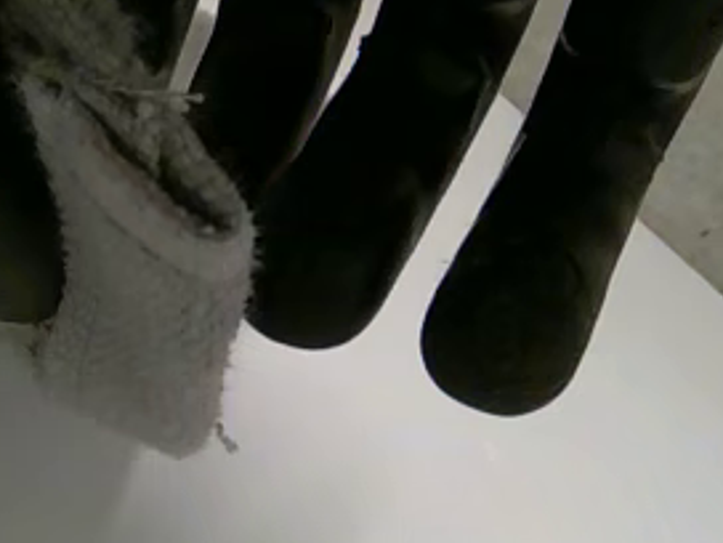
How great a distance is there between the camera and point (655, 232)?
2.181 ft

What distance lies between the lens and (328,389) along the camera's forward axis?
11.43 inches

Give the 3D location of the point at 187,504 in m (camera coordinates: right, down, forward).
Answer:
(-0.037, 0.050, 0.220)

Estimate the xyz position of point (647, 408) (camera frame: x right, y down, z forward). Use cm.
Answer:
(11.2, 5.5, 43.7)

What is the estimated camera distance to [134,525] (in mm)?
205

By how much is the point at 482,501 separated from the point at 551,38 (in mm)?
413

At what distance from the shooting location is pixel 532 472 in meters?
0.332

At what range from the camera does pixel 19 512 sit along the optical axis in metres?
0.187

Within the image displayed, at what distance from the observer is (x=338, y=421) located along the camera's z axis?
281 mm

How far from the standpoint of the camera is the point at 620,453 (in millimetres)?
386

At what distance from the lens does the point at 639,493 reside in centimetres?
37.2

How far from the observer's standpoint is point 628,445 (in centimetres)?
39.6

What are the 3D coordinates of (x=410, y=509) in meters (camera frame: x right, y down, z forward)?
(0.013, 0.062, 0.275)
